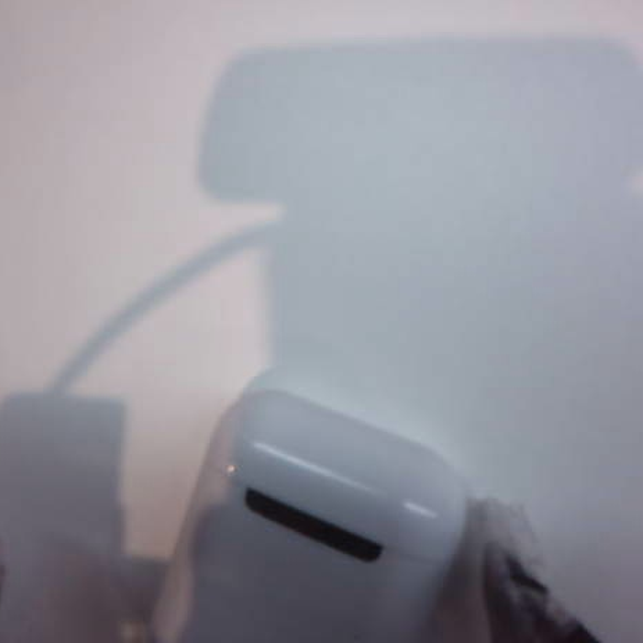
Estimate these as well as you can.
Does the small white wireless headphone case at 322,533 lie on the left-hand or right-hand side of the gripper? That's right.
